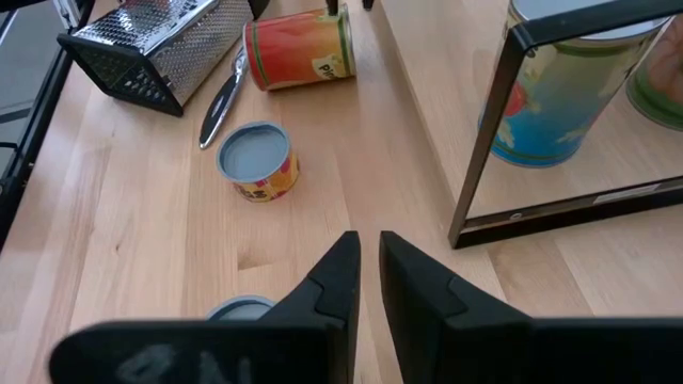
Distance from the fingertips to the blue-labelled tomato can at pixel (574, 70): 5 in.
